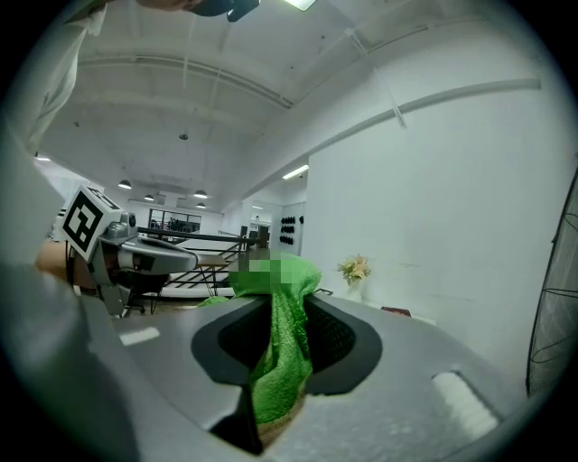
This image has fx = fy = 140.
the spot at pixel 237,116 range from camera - 234.2 centimetres
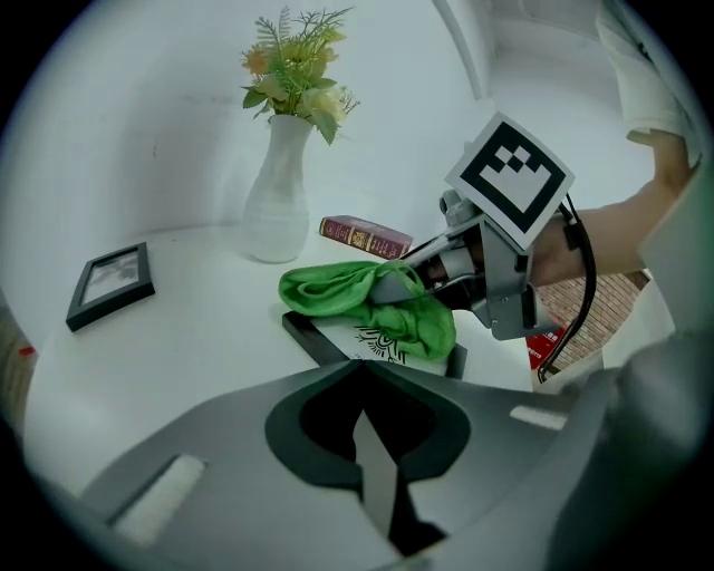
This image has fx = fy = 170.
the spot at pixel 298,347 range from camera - 12.9 centimetres
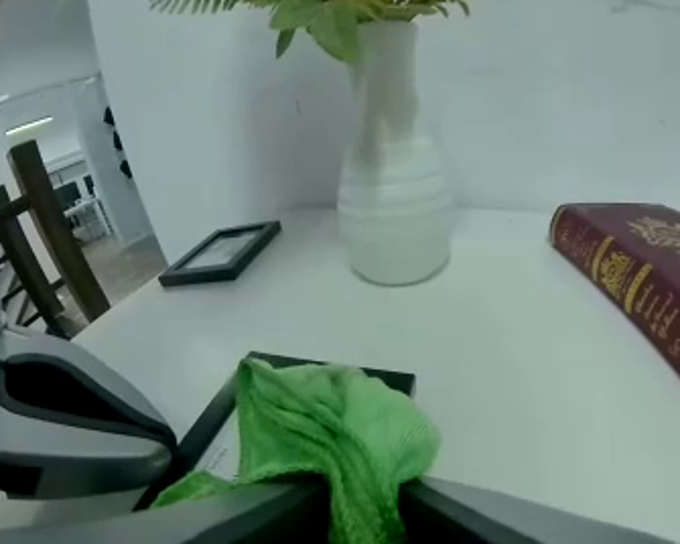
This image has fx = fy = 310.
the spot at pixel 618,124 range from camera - 28.8 centimetres
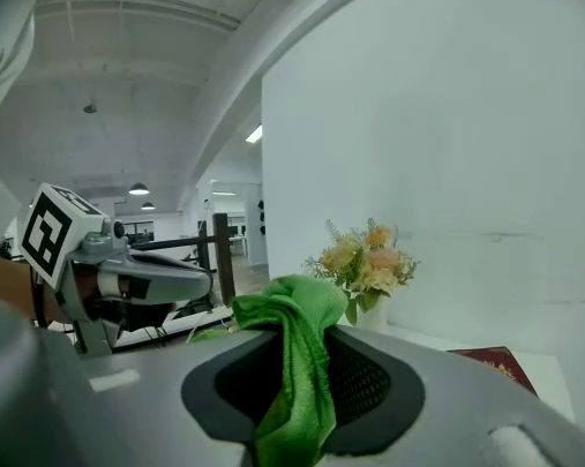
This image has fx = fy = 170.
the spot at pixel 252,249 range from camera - 479.5 centimetres
